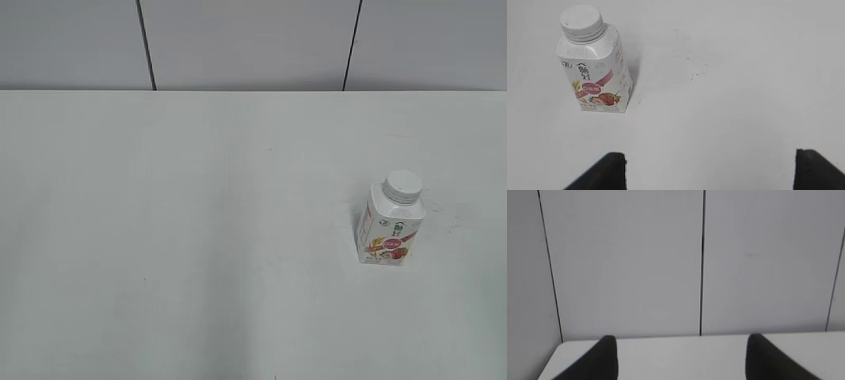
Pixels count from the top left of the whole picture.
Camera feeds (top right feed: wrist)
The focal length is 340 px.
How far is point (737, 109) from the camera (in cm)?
42.4
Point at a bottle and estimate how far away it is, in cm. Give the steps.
Position in the image: (597, 76)
Edge pixels: (578, 5), (606, 111)
Span in pixels = sqrt((606 - 578)**2 + (111 - 5)**2) = 110 px
Real span ~ 12.6 cm
Depth = focal length * real span / span in pixels = 340 * 12.6 / 110 = 38.9 cm
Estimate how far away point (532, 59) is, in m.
0.47
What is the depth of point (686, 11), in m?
0.54
